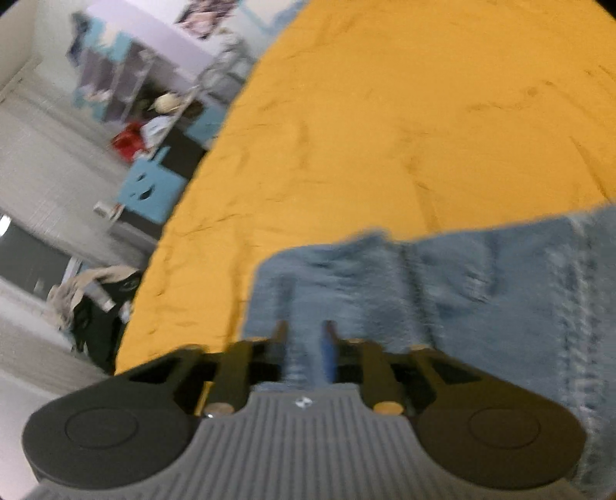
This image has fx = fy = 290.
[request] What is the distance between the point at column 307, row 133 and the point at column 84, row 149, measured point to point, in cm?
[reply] 274 centimeters.
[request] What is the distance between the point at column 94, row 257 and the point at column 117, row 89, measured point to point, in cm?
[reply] 156 centimeters.
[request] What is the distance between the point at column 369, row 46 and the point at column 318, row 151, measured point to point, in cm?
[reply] 37 centimeters.
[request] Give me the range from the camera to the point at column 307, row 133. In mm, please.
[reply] 568 millimeters.
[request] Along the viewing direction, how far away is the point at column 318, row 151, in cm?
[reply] 51 centimeters.
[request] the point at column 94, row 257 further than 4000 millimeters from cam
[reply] No.
